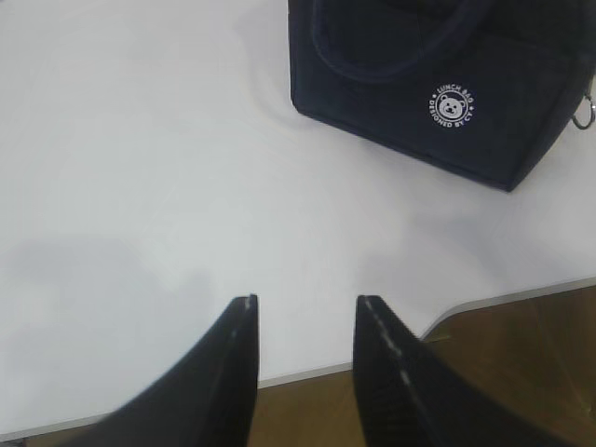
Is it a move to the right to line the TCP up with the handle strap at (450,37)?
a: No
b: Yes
b
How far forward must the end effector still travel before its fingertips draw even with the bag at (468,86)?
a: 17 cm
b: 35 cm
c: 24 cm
c
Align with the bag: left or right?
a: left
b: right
b
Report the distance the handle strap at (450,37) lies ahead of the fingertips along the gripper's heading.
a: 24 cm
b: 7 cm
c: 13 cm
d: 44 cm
a
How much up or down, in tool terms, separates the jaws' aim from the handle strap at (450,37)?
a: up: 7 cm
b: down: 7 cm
a
